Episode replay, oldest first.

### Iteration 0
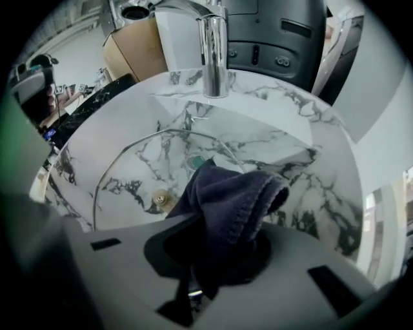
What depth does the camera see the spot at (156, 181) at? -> It's 21.5 cm away.
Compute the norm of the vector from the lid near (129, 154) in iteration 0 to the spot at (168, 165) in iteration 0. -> Approximately 15.4 cm.

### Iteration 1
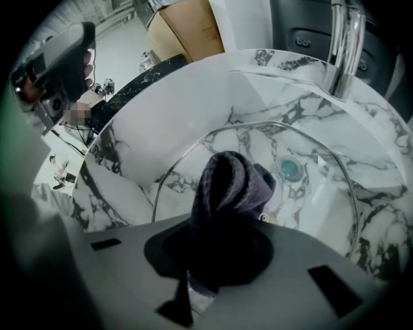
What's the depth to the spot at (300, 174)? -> 15.0 cm, roughly.
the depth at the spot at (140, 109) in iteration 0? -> 21.8 cm, roughly.
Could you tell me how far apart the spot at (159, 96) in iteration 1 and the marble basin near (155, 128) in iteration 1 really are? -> About 5.7 cm.
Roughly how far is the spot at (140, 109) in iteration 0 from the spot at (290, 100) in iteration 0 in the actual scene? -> That's roughly 34.9 cm.
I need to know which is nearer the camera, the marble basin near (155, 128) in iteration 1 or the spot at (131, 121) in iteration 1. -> The spot at (131, 121) in iteration 1 sits closer.
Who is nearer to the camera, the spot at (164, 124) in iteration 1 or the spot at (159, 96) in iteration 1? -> Looks like the spot at (159, 96) in iteration 1.
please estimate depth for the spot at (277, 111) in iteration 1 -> I'd estimate 14.8 cm.
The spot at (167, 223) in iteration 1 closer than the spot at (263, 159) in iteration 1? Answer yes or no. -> Yes
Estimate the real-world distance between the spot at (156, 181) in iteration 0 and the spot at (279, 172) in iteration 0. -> Around 26.7 cm.
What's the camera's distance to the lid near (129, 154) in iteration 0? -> 25.7 cm, roughly.
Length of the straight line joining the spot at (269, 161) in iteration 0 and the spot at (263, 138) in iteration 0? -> Estimated: 5.0 cm.
